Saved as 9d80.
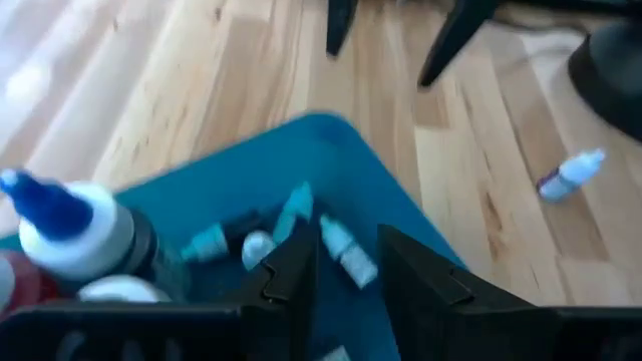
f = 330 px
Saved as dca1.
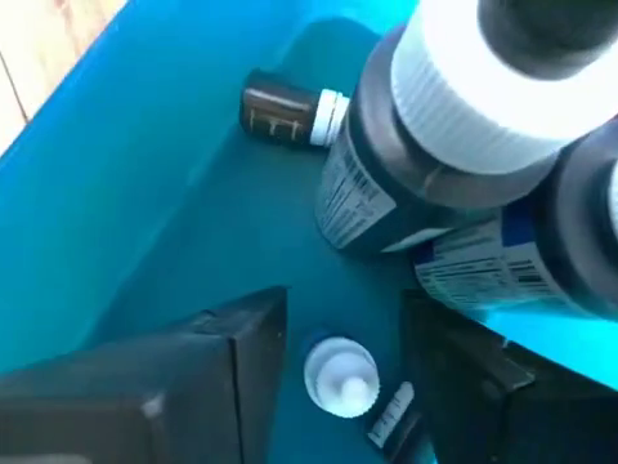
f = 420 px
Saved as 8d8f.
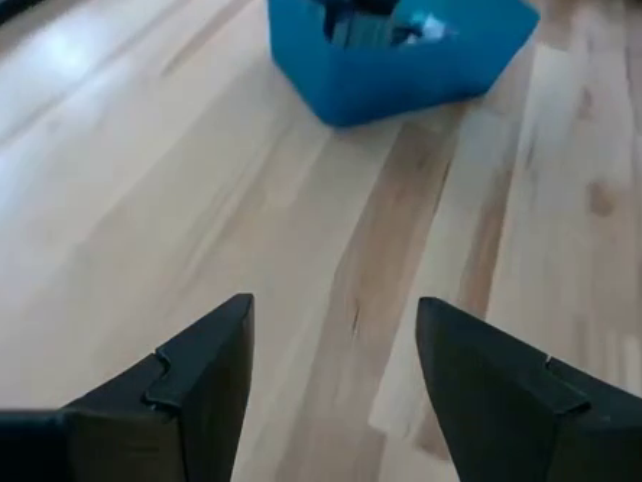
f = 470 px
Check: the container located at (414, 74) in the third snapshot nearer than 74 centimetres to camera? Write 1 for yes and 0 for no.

1

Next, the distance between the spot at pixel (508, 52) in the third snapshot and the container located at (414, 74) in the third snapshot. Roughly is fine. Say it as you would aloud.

nine centimetres

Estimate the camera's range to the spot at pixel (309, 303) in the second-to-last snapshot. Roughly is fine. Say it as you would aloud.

thirteen centimetres

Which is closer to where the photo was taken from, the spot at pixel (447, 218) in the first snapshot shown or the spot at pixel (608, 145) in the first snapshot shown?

the spot at pixel (447, 218) in the first snapshot shown

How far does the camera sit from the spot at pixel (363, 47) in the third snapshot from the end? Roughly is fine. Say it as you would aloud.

thirty-one centimetres

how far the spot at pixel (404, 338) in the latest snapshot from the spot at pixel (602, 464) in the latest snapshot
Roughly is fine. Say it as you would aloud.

twenty centimetres

